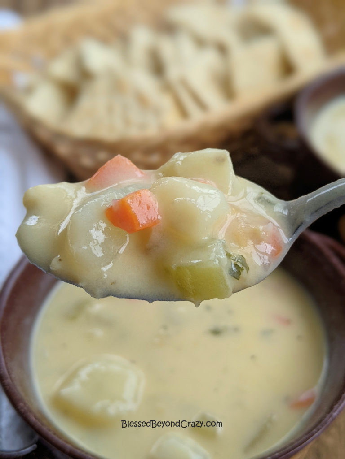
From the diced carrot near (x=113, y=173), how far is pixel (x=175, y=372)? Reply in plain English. Roughly 6.5 cm.
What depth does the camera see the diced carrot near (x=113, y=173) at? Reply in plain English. About 21.0 cm from the camera.
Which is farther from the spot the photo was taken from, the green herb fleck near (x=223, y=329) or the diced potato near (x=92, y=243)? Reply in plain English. The green herb fleck is further.
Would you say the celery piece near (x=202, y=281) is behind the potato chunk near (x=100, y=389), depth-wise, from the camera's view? nope
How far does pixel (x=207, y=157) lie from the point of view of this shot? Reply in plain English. Pixel (x=207, y=157) sits about 20.6 cm away.
